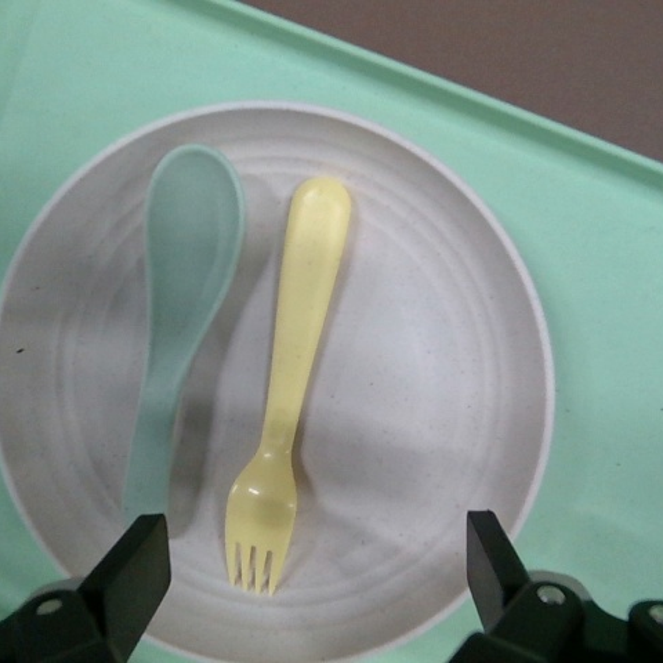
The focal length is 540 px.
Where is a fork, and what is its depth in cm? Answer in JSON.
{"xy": [260, 511], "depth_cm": 19.9}
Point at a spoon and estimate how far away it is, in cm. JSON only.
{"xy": [195, 221], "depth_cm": 18.5}
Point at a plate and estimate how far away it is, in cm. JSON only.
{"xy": [428, 415], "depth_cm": 20.5}
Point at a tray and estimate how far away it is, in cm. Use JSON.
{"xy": [662, 270], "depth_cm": 19.4}
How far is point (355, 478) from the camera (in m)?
0.209
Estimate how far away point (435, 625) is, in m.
0.210
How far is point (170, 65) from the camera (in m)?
0.205
